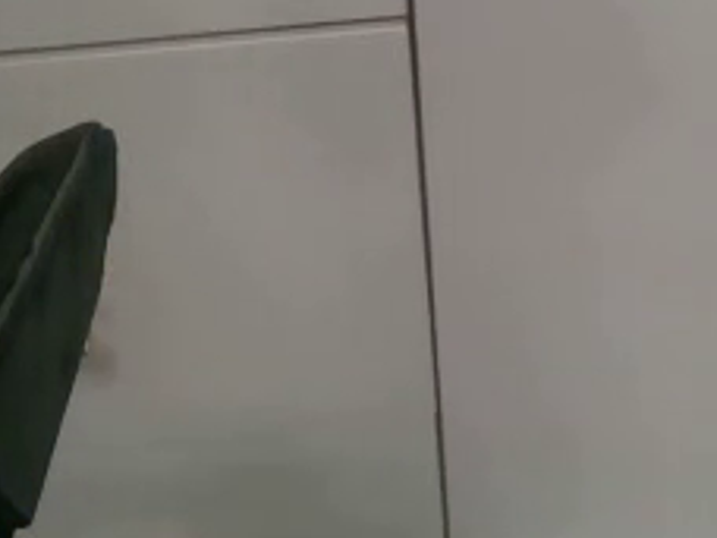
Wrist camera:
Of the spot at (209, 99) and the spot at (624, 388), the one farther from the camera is the spot at (624, 388).
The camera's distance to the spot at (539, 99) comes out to 39 centimeters.
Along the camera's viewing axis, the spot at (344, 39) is 36 centimeters out.
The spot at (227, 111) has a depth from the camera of 38 centimeters.
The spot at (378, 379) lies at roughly 53 centimeters from the camera.
